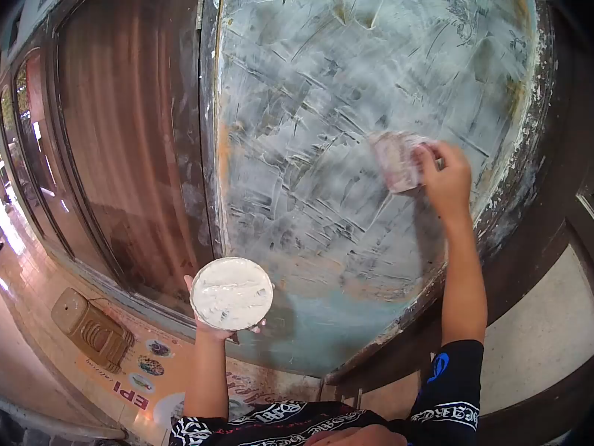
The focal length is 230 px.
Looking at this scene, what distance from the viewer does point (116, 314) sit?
131.0cm

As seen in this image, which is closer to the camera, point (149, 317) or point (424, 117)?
point (424, 117)

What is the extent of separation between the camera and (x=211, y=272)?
41.6cm

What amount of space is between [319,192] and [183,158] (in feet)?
1.011

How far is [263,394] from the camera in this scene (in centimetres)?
115.3

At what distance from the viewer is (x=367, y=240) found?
0.494 meters

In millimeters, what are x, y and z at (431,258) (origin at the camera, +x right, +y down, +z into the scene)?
(335, 86, 493)

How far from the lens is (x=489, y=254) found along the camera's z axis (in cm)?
37.9

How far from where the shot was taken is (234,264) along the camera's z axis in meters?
0.429

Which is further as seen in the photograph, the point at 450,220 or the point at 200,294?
the point at 200,294

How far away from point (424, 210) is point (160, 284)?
1.783 metres

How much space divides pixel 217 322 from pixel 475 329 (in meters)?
0.453

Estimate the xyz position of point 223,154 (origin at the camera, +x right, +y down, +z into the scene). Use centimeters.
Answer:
(-14.3, -13.7, 42.1)

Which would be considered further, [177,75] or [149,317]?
[149,317]

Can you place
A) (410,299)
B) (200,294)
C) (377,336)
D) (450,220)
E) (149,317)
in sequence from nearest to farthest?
(450,220) → (200,294) → (410,299) → (377,336) → (149,317)

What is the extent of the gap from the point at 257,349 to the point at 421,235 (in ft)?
3.371

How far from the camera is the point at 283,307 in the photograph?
732mm

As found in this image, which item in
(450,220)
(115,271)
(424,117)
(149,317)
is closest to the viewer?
(450,220)

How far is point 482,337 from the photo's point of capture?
26.4 cm

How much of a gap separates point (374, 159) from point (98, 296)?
7.700 ft

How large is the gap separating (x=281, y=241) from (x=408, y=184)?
12.40 inches

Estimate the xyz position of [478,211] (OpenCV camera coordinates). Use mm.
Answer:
(397, -28, 381)

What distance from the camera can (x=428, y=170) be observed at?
29.8 centimetres
